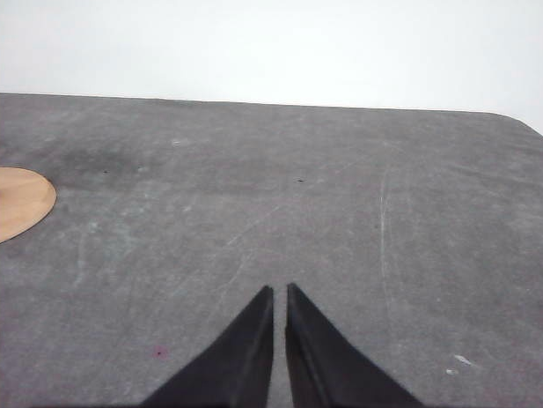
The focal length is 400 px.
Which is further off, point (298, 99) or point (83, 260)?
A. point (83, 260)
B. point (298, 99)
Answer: B. point (298, 99)
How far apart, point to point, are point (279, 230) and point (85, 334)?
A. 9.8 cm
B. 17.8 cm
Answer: B. 17.8 cm
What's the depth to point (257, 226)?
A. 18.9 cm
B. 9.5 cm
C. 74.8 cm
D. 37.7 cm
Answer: D. 37.7 cm
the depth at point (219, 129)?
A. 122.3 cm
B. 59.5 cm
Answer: B. 59.5 cm
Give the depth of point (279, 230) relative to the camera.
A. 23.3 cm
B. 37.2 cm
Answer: B. 37.2 cm
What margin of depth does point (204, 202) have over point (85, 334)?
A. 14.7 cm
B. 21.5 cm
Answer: A. 14.7 cm
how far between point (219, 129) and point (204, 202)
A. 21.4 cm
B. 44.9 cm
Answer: A. 21.4 cm
